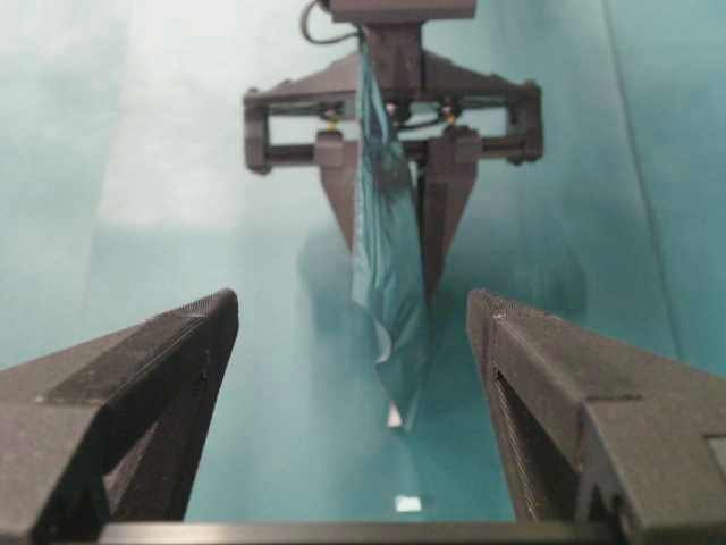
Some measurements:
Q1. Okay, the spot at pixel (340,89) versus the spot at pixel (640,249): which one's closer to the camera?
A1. the spot at pixel (340,89)

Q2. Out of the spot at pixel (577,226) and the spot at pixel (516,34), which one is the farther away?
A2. the spot at pixel (516,34)

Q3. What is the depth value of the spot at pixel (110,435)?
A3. approximately 86mm

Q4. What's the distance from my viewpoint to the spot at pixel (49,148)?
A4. approximately 467mm

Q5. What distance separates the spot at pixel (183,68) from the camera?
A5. approximately 495mm

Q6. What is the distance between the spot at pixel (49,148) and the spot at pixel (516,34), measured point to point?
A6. approximately 319mm

